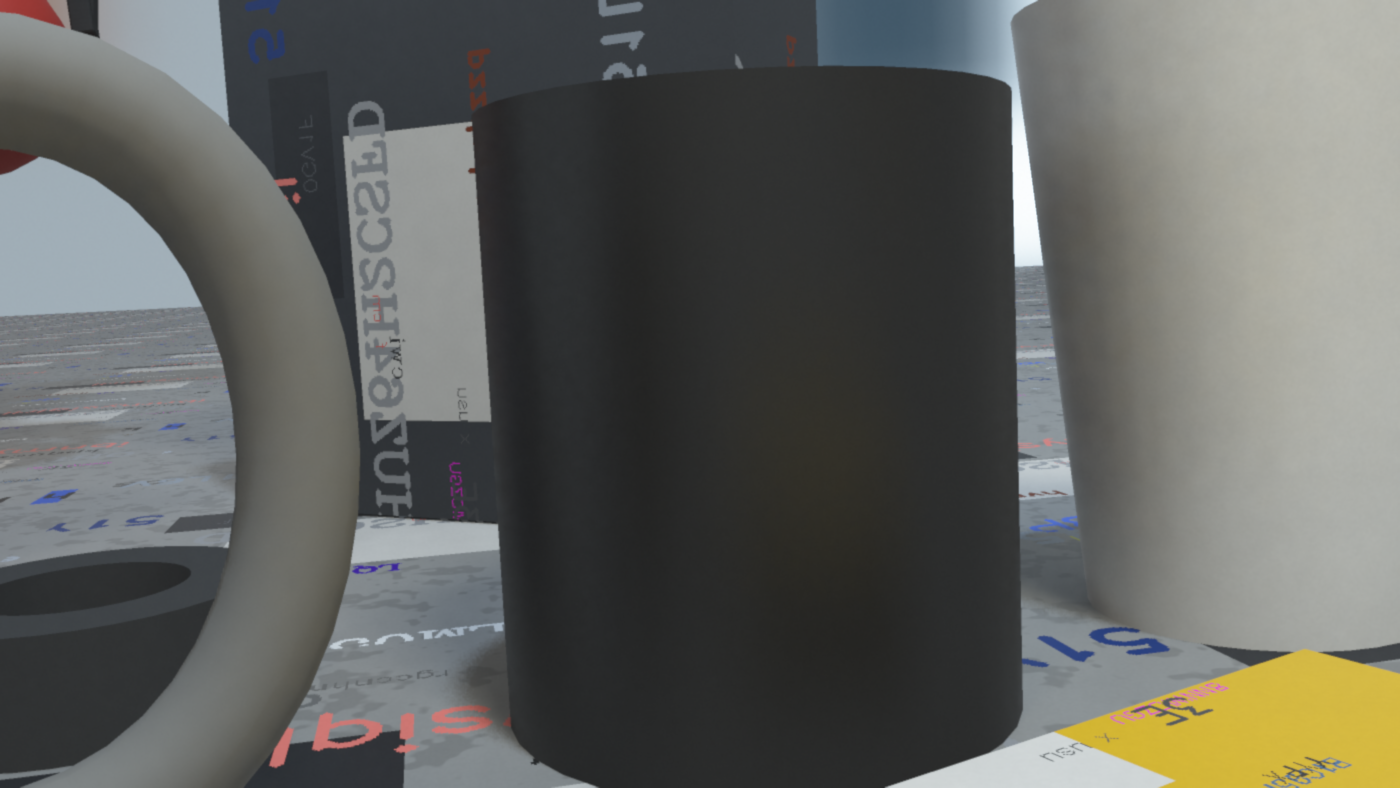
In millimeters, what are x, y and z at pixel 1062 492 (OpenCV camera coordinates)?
(98, 27, 327)

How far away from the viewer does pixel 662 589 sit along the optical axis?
0.15 metres

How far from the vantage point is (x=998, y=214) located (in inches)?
6.16

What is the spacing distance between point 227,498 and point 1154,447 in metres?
0.29

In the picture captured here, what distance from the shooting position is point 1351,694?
0.11 metres

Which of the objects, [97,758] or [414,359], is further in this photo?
[414,359]

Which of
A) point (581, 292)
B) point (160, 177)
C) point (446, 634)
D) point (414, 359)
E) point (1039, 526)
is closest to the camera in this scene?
point (160, 177)

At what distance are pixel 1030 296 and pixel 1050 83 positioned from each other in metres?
1.58

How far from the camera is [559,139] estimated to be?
0.14 metres

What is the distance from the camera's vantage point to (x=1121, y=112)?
0.618 feet

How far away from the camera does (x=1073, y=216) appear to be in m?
0.20

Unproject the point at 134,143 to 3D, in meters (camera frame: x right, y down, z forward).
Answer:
(-0.042, -0.018, 0.089)

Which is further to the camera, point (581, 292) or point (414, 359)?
point (414, 359)

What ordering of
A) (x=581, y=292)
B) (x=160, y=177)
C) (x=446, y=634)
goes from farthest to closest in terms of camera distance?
(x=446, y=634) → (x=581, y=292) → (x=160, y=177)

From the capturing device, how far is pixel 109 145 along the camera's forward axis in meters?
0.09

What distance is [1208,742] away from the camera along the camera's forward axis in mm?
104

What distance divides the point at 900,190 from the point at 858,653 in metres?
0.06

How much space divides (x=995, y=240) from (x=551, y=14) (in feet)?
0.57

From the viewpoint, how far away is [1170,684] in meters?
0.18

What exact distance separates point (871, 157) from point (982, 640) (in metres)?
0.06

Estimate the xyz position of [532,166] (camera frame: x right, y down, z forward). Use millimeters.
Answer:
(-21, -28, 149)

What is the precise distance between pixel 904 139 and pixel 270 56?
0.25 metres
